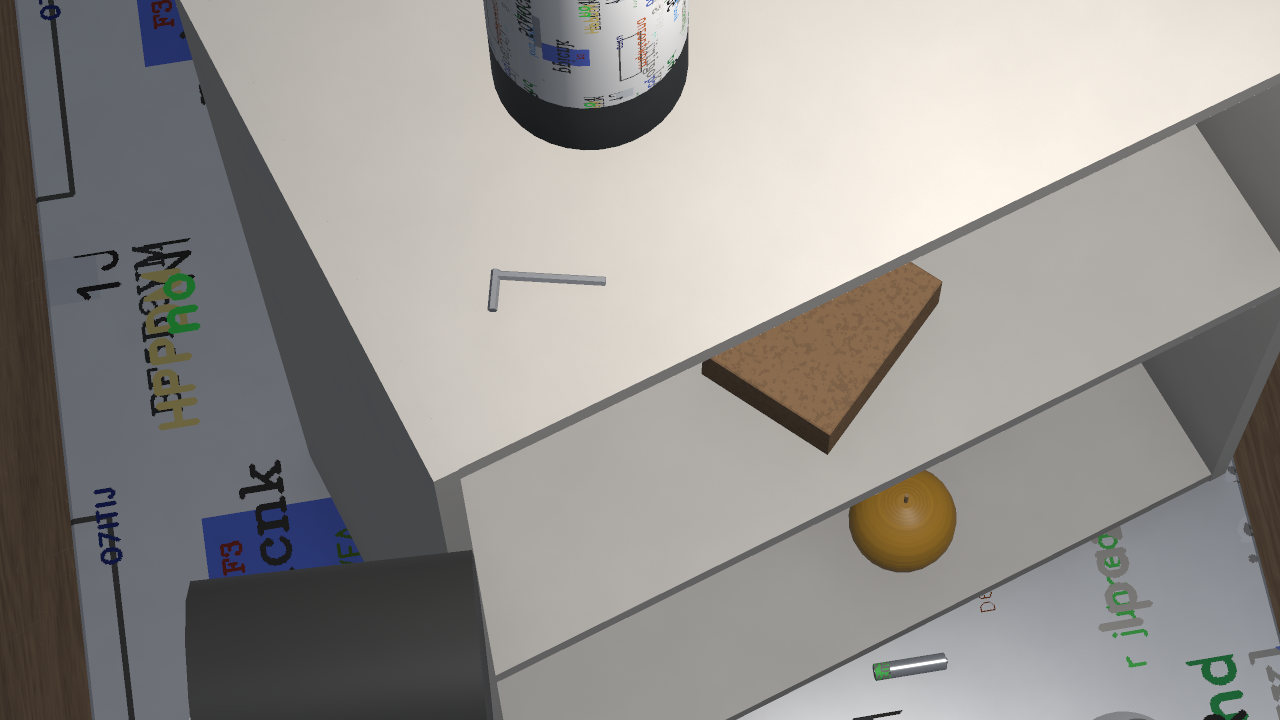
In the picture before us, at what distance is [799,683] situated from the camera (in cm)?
191.2

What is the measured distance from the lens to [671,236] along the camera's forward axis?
1.379 metres

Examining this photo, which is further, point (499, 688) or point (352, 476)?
point (499, 688)

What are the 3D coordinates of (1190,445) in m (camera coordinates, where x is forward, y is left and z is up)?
(1.967, -0.342, -0.053)

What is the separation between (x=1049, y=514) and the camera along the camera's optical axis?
1.950 meters

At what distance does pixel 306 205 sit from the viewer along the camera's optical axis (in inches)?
54.56

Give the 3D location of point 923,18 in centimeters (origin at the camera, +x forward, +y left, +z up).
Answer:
(141.9, -12.7, 15.3)

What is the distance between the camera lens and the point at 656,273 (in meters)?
1.372

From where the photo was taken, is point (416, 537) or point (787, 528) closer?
point (416, 537)

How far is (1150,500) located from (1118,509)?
21 millimetres

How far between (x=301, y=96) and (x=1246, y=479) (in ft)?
5.275

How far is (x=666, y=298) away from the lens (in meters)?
1.367

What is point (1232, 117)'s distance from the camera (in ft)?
5.486

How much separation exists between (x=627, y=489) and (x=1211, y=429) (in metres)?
0.449

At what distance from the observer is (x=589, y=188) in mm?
1388

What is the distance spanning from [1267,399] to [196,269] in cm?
119.8

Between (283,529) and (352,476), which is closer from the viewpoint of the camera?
(352,476)
